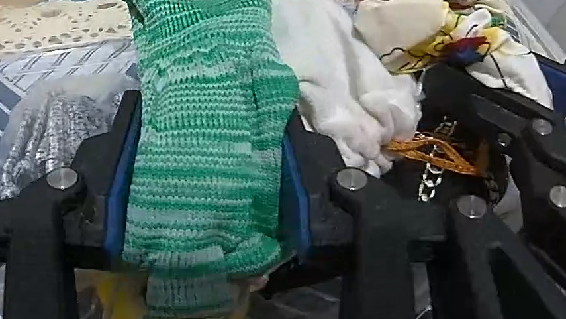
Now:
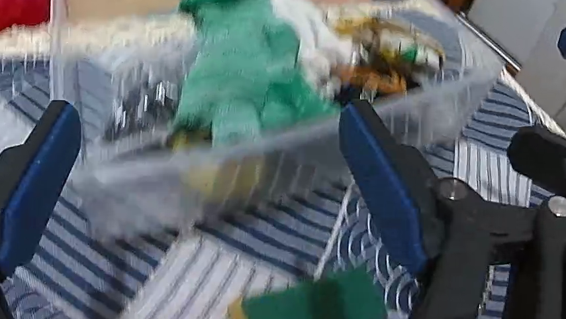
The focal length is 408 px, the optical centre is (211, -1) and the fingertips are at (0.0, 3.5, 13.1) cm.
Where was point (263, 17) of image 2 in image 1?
[251, 38]
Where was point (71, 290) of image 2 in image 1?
out of view
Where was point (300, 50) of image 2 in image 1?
[314, 113]
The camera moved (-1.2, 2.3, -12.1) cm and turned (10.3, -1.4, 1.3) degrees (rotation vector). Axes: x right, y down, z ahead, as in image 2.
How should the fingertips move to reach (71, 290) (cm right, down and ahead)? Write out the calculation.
In image 1: out of view, so can't triangulate
Depth ≈ 15.2 cm
Right of the camera ≈ -6.8 cm
Down from the camera ≈ 14.0 cm
Offset = (right, down, depth) - fingertips = (-6.8, 14.0, 15.2) - (0.0, 3.5, 13.1) = (-6.8, 10.5, 2.1) cm
Between the fingers? no
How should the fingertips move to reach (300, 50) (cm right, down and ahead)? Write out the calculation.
In image 1: (314, 113)
Lens distortion: small
Without the rotation = (314, 113) rotated by (-10.3, 1.4, -1.3) degrees = (336, 196)
Disparity in y = 196 - 50 = 146 px
Pixels from centre = 196 - (-1) = 197 px
Depth = (focal length * move down - pixels from centre * move ahead) / disparity = (408 * 2.3 - 197 * (-12.1)) / 146 = (938.4 - (-2383.7)) / 146 = 3322.1 / 146 = 22.8 cm
Right of the camera = (x - centre x) * depth / focal length = (300 - 211) * 22.8 / 408 = 5.0 cm
Down from the camera = (y - centre y) * depth / focal length = (50 - (-1)) * 22.8 / 408 = 2.9 cm
Offset = (right, down, depth) - fingertips = (5.0, 2.9, 22.8) - (0.0, 3.5, 13.1) = (5.0, -0.6, 9.7) cm
Between the fingers? no
